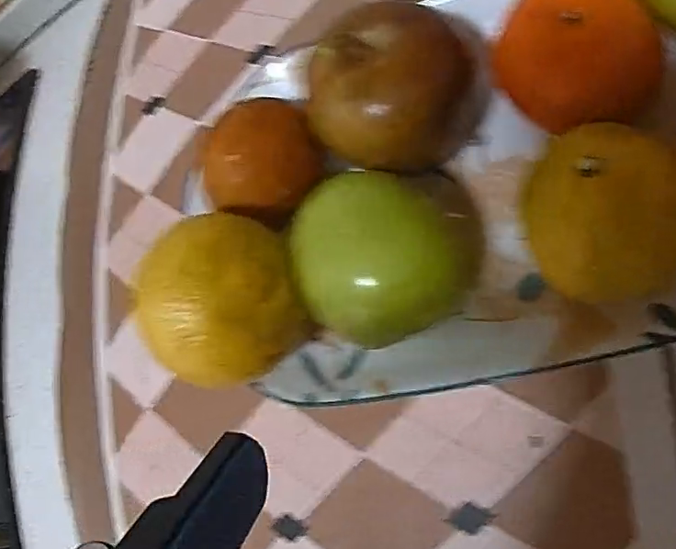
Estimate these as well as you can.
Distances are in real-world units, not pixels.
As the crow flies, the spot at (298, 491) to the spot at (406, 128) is 6 in.
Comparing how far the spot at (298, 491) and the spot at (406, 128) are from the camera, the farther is the spot at (298, 491).
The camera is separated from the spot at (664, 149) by 6 in.
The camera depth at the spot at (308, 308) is 8 in.
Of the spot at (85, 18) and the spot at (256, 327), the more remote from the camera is the spot at (85, 18).
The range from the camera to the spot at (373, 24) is 7 in.
